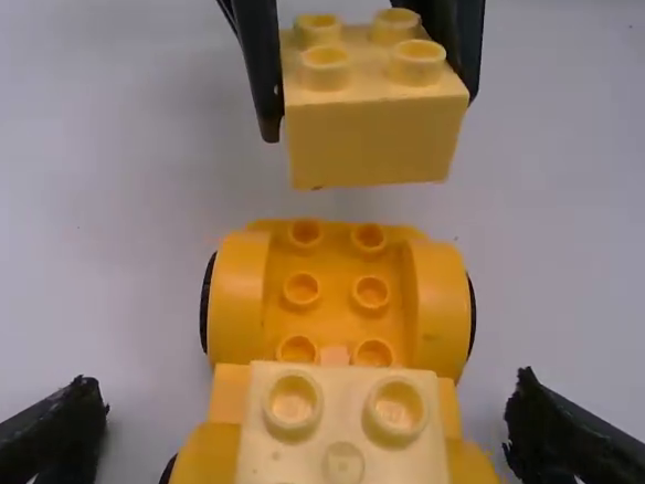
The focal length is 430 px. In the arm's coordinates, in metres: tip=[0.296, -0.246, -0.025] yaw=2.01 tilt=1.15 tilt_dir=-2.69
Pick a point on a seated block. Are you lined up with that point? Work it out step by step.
Seated block: pixel (344, 433)
Going straight down, the gripper lands at: (303, 403)
Gap right in the picture ≈ 0.007 m
Gap up in the picture ≈ -0.013 m
Picture right, in the arm's axes = (cos(yaw), sin(yaw)) = (cos(2.01), sin(2.01)) = (-0.425, 0.905)
Picture up, in the arm's axes = (-sin(yaw), cos(yaw)) = (-0.905, -0.425)
Move = gap right × picture right + gap up × picture up = 0.007 × (-0.425, 0.905) + (-0.013) × (-0.905, -0.425) = (0.009, 0.012) m
Goal = tip + move = (0.296, -0.246) + (0.009, 0.012) = (0.305, -0.234) m
Length of the move = √(0.009² + 0.012²) = 0.015 m
Lined up (within 0.02 m)? 0.015 < 0.02, so yes
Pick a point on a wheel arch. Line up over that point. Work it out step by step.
Wheel arch: pixel (239, 298)
Going straight down, the gripper lands at: (303, 403)
Gap right in the picture ≈ -0.012 m
Gap up in the picture ≈ 0.016 m
Picture right, in the arm's axes = (cos(yaw), sin(yaw)) = (cos(2.01), sin(2.01)) = (-0.425, 0.905)
Picture up, in the arm's axes = (-sin(yaw), cos(yaw)) = (-0.905, -0.425)
Move = gap right × picture right + gap up × picture up = -0.012 × (-0.425, 0.905) + 0.016 × (-0.905, -0.425) = (-0.009, -0.018) m
Goal = tip + move = (0.296, -0.246) + (-0.009, -0.018) = (0.287, -0.264) m
Length of the move = √((-0.009)² + (-0.018)²) = 0.02012 m
Lined up before moving (within 0.02 m)? 0.02012 ≥ 0.02, so no
